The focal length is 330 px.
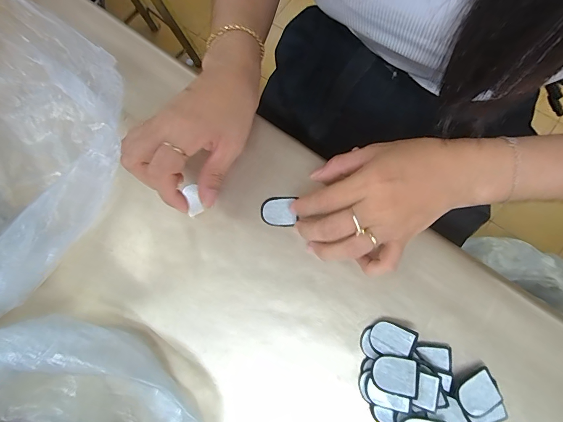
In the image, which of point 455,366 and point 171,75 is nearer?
point 455,366

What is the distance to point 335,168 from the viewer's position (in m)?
0.271

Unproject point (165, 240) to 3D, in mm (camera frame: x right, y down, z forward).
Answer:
(-105, 27, 298)

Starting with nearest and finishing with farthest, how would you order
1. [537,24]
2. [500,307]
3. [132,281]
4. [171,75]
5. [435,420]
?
[537,24], [435,420], [500,307], [132,281], [171,75]

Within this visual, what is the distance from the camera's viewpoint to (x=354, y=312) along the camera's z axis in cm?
27.1

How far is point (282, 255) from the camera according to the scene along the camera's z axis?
28.5 cm

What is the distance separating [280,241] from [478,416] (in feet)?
0.646

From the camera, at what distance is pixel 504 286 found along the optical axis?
267 mm

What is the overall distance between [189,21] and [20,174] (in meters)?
1.170

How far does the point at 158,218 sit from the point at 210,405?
0.165 metres

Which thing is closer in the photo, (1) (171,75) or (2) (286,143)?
(2) (286,143)

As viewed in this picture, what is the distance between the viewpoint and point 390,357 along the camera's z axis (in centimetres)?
25.1

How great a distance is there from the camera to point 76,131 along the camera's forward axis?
0.321 metres

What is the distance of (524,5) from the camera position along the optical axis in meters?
0.156

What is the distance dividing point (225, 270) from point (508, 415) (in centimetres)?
24.4

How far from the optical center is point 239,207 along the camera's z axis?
299 mm

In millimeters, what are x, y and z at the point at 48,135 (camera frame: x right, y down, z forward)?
(-234, -76, 328)

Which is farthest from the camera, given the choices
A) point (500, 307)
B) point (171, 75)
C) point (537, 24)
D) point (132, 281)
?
point (171, 75)

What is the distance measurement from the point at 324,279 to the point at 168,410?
155mm

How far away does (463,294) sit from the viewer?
0.271 metres

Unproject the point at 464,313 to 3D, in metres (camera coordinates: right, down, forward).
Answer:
(0.150, 0.084, 0.266)

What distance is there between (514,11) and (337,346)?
0.243 meters

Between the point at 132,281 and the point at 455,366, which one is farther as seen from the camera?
the point at 132,281
